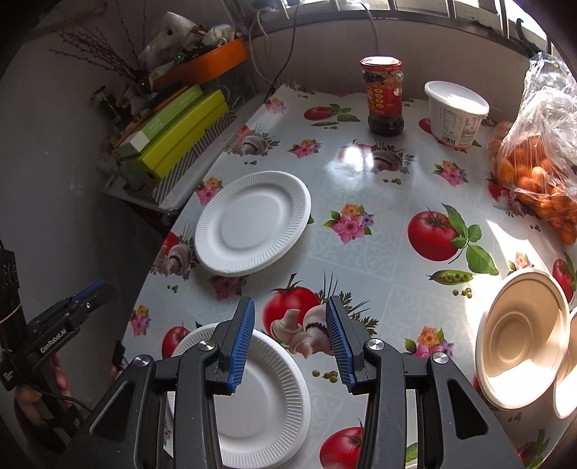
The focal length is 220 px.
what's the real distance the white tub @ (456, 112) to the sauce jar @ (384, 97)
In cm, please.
About 11.7 cm.
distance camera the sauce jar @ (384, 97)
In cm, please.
26.1 cm, roughly.
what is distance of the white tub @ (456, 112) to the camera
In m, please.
It's roughly 0.212 m from the lens.
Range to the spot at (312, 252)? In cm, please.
That's 25.8 cm.
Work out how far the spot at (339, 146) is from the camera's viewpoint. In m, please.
About 0.338 m.
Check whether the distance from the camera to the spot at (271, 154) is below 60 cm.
Yes.
